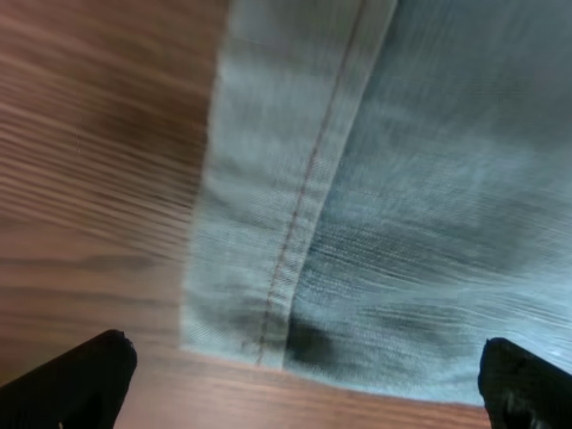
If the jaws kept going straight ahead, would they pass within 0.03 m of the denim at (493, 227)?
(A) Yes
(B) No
(B)
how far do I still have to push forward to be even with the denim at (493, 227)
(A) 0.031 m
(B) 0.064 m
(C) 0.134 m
(A)
